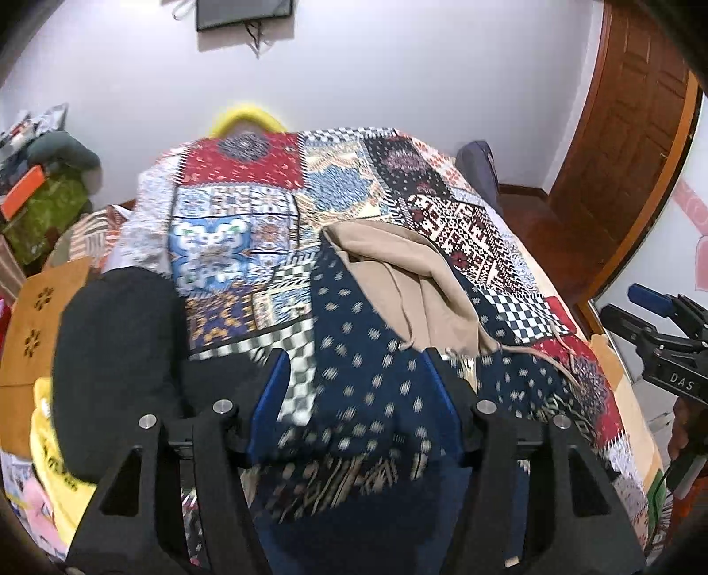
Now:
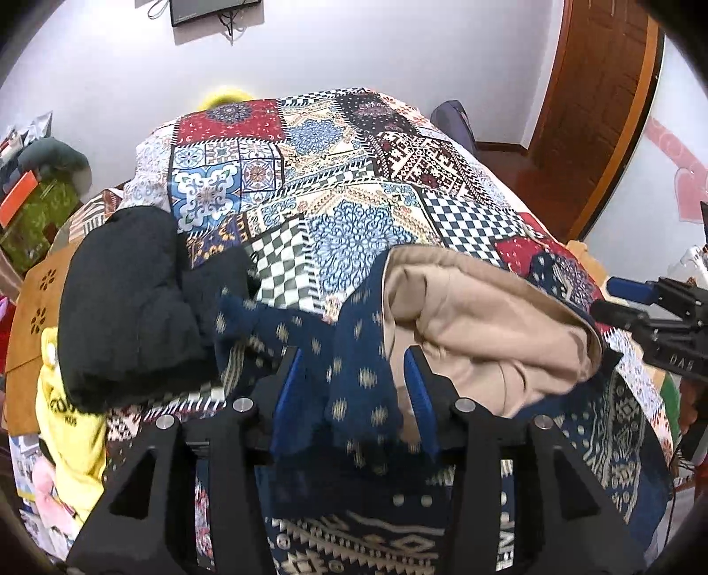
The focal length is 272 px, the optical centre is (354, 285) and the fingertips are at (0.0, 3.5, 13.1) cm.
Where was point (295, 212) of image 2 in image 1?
[310, 308]
